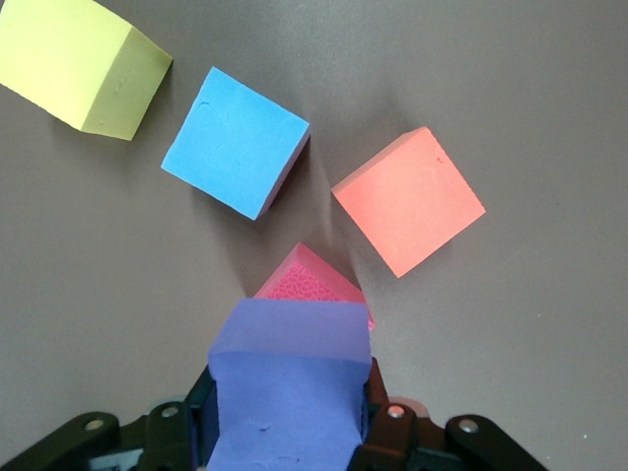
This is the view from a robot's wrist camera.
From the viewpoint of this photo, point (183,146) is 0.213 meters away.
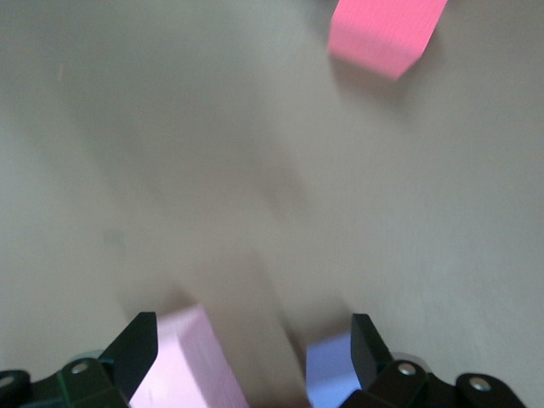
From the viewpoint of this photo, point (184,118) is 0.279 meters away.
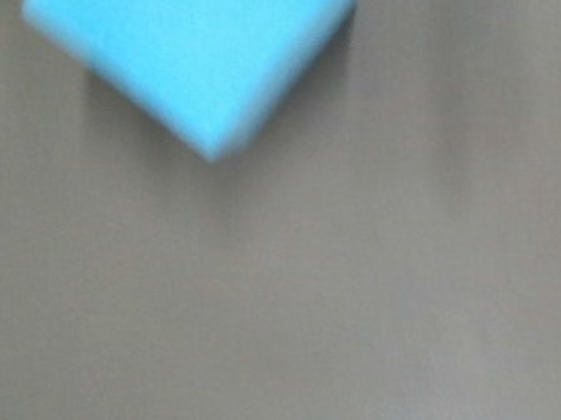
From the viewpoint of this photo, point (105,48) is 0.208 meters away.
